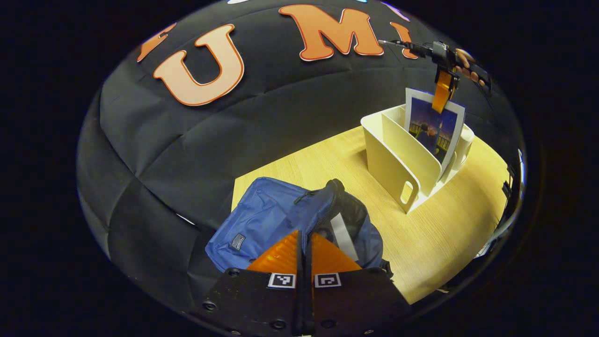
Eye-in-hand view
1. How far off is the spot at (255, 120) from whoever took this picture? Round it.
50 cm
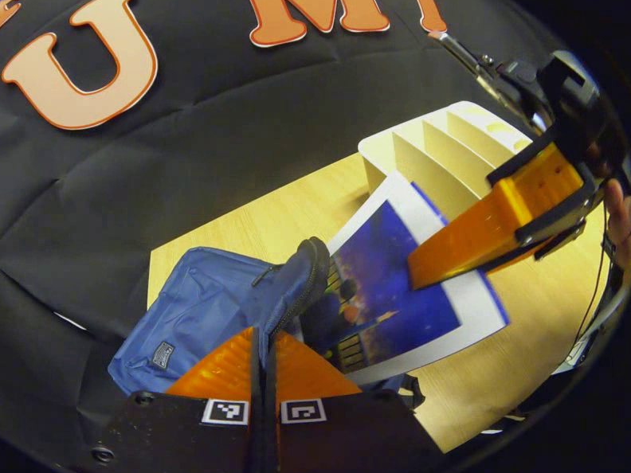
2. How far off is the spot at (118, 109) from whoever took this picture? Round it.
31 cm
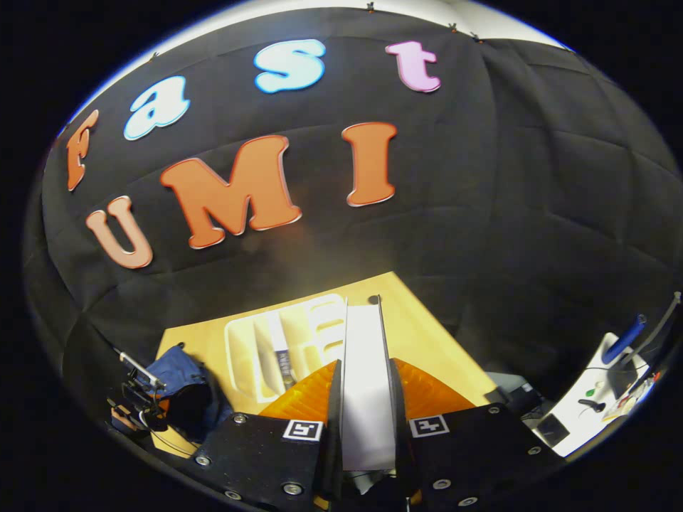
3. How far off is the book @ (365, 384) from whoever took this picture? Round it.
11 cm
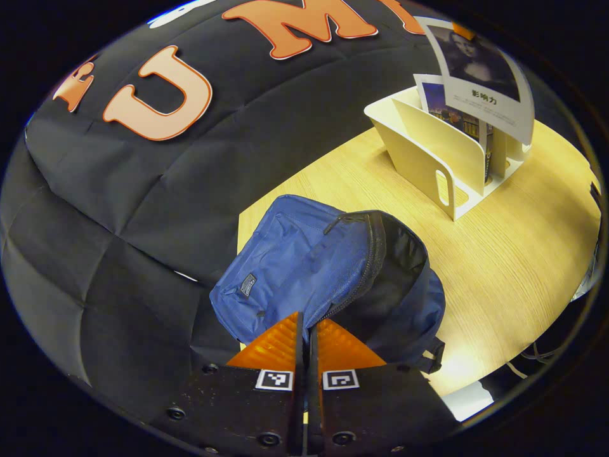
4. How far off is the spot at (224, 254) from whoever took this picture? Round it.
76 cm
